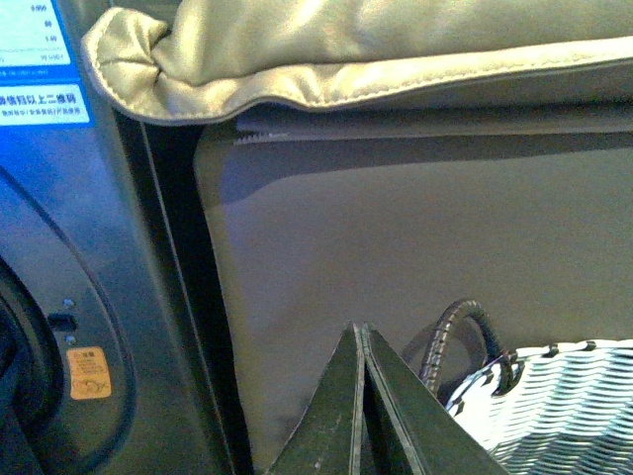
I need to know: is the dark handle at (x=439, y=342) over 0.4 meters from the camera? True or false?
False

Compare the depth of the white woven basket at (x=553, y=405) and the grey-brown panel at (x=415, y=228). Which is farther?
The farther one is the white woven basket.

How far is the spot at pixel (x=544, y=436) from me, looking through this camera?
Maybe 38.0 centimeters.

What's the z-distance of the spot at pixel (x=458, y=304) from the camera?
Looks like 23.8 centimeters.

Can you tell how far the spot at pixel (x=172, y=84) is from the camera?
The depth is 19.6 centimeters.

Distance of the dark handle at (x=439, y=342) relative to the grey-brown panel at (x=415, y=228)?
I get 8.6 centimeters.

